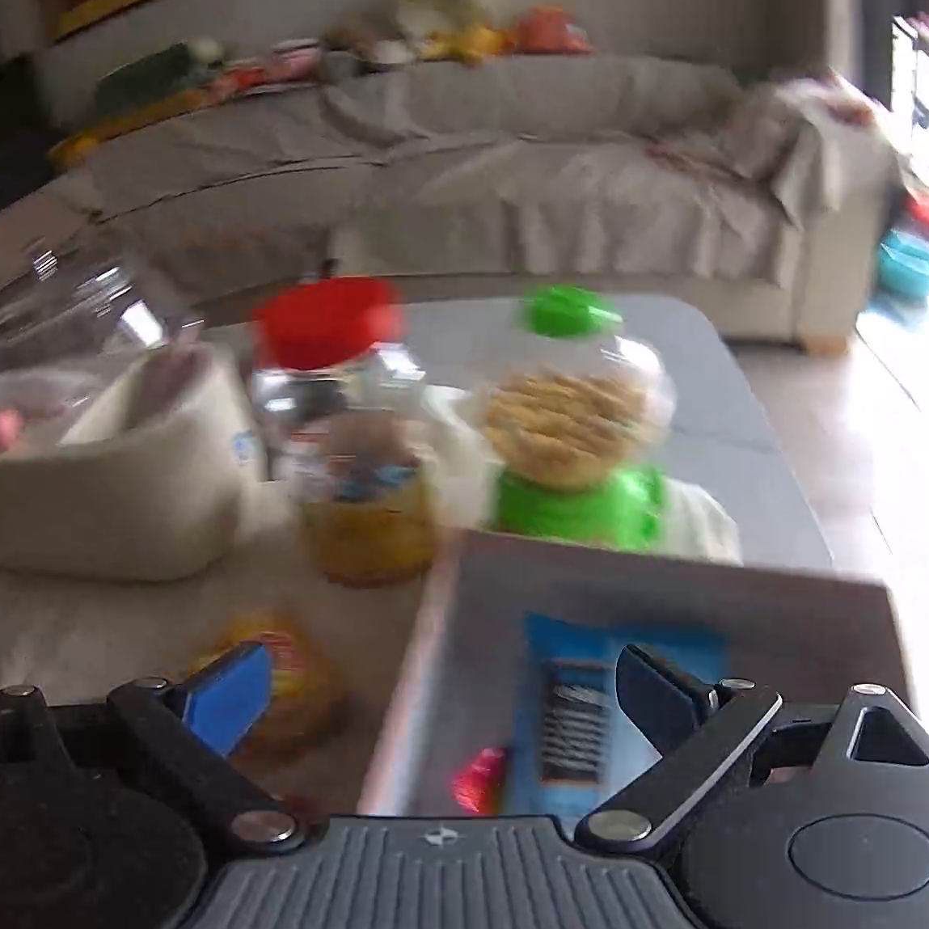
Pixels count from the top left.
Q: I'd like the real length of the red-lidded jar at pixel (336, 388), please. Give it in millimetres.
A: 163 mm
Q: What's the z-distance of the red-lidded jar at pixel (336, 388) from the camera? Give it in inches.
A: 10.4 in
